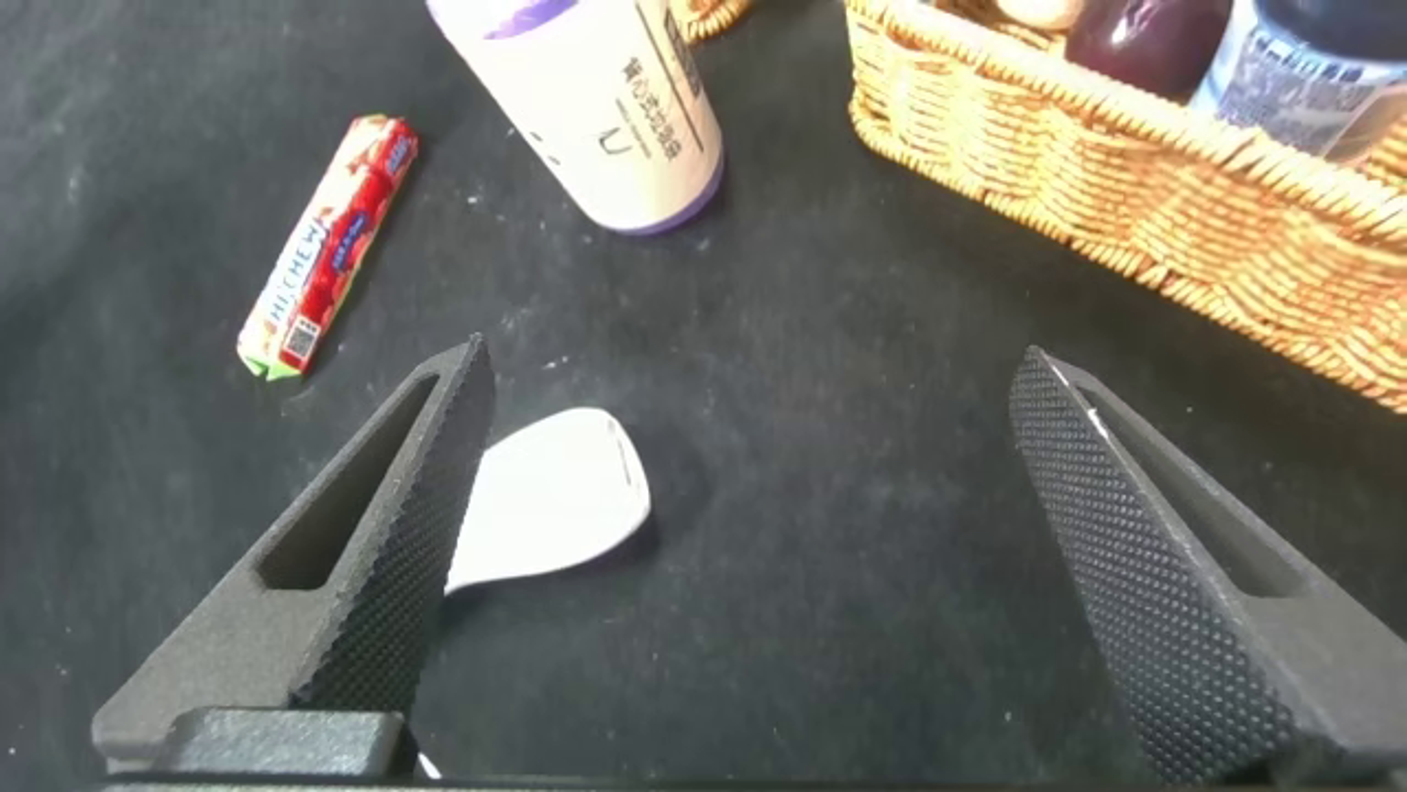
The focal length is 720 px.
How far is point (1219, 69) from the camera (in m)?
0.183
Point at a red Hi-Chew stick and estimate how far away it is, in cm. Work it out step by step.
Position in the image: (319, 260)
Edges: (261, 375), (393, 119)
Size in pixels = sqrt((393 - 261)**2 + (375 - 119)**2) = 288 px
Real size ~ 13.2 cm
Distance = focal length * real size / size in pixels = 720 * 13.2 / 288 = 33.0 cm
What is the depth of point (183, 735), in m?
0.065
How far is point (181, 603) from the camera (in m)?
0.290
